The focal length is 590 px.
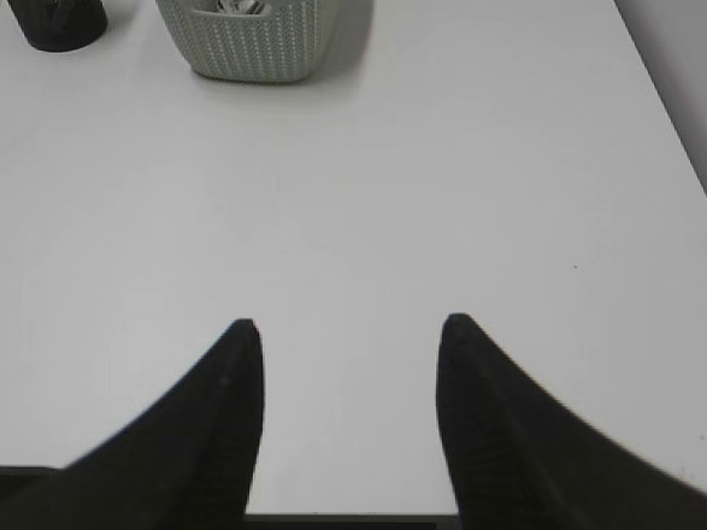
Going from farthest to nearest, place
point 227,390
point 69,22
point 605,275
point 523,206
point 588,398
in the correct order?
point 69,22 → point 523,206 → point 605,275 → point 588,398 → point 227,390

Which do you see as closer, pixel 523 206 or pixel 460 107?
pixel 523 206

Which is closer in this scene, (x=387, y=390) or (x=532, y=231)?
(x=387, y=390)

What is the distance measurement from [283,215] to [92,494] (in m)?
0.372

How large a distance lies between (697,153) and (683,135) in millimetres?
33

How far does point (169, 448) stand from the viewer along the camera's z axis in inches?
2.99

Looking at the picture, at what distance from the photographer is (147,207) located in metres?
0.439

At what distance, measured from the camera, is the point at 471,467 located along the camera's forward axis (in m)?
0.100

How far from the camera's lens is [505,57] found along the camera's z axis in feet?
1.760

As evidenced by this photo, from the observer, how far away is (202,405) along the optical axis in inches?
3.39

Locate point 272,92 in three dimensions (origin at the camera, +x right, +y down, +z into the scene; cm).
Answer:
(-7.1, -15.2, 51.5)

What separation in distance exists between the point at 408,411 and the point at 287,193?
18.9cm

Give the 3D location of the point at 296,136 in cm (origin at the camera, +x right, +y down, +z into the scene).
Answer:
(-4.6, -10.5, 48.0)

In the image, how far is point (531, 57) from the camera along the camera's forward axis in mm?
536

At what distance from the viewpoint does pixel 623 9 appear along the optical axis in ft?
2.004

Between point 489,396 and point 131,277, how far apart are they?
1.173 feet

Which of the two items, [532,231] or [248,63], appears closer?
[532,231]

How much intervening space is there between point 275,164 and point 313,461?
23.2 centimetres

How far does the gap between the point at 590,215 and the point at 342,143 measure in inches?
7.74

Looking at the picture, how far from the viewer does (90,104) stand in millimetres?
511

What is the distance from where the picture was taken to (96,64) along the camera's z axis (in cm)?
54.5

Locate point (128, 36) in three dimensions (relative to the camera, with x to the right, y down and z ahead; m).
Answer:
(-0.218, -0.221, 0.570)

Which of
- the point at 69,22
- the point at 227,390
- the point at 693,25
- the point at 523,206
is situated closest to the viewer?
the point at 227,390
